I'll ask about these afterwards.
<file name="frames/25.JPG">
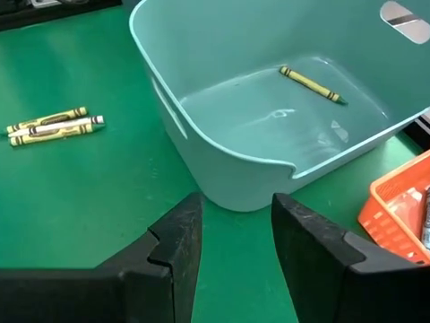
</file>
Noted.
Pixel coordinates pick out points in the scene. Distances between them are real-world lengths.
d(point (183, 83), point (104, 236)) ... 7 inches
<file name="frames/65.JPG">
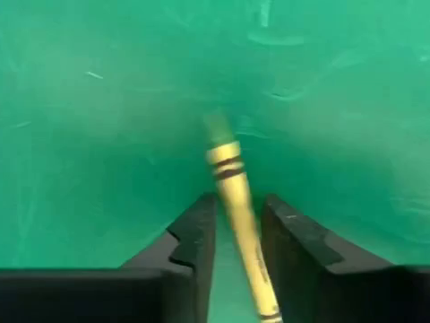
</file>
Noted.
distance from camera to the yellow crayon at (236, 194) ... 4 inches
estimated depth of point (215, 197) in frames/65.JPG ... 4 inches
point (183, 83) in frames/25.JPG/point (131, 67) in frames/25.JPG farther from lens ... Point (131, 67) in frames/25.JPG
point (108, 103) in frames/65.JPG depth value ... 4 inches
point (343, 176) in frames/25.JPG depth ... 12 inches
